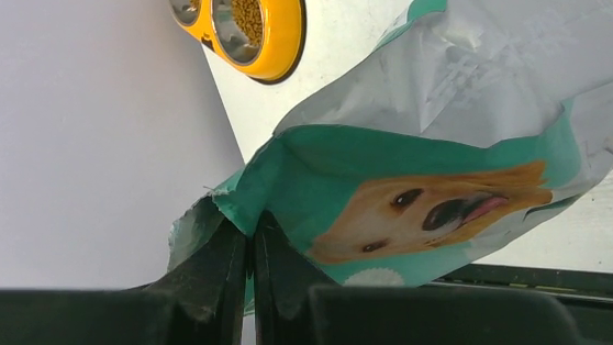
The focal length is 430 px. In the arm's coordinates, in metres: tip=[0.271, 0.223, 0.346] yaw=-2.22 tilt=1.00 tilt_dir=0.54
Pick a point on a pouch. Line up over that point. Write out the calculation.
Pouch: pixel (437, 164)
Going straight down, the gripper lands: right of the image
Gap right in the image ≈ 0.027 m (measured in the arm's xy plane; from this camera angle, the point appears left of the landing spot)
Gap up in the image ≈ 0.011 m
Image right, in the arm's axes = (cos(yaw), sin(yaw)) = (cos(-2.22), sin(-2.22)) = (-0.605, -0.797)
Image up, in the arm's axes = (-sin(yaw), cos(yaw)) = (0.797, -0.605)
Move = gap right × image right + gap up × image up = 0.027 × (-0.605, -0.797) + 0.011 × (0.797, -0.605) = (-0.008, -0.028) m
New position = tip + move = (0.271, 0.223) + (-0.008, -0.028) = (0.263, 0.195) m
Distance to move = √((-0.008)² + (-0.028)²) = 0.029 m
Lined up already (within 0.02 m)? 0.029 ≥ 0.02, so no
